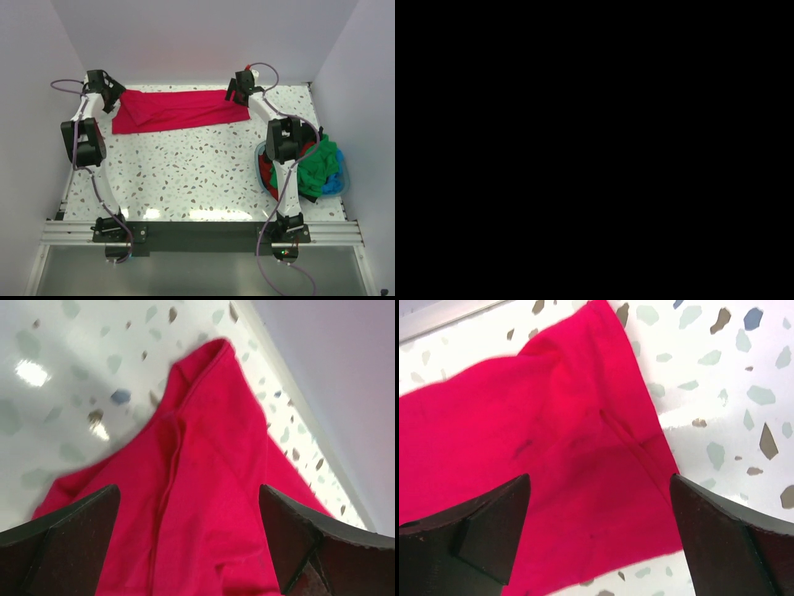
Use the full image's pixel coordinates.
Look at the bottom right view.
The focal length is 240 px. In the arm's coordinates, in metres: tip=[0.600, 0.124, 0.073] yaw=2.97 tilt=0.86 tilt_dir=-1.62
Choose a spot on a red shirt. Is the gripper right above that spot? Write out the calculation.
Red shirt: at (559, 448)
Spot straight below the gripper: (608, 472)
Error right in the picture ≈ -0.040 m
Error up in the picture ≈ 0.019 m
Picture right, in the arm's axes = (cos(yaw), sin(yaw)) = (cos(2.97), sin(2.97)) = (-0.985, 0.171)
Picture up, in the arm's axes = (-sin(yaw), cos(yaw)) = (-0.171, -0.985)
Move = error right × picture right + error up × picture up = -0.040 × (-0.985, 0.171) + 0.019 × (-0.171, -0.985) = (0.036, -0.026) m
New position = tip + move = (0.600, 0.124) + (0.036, -0.026) = (0.636, 0.098) m
Length of the move = √(0.036² + (-0.026)²) = 0.044 m
Lined up (within 0.02 m)? 0.044 ≥ 0.02, so no
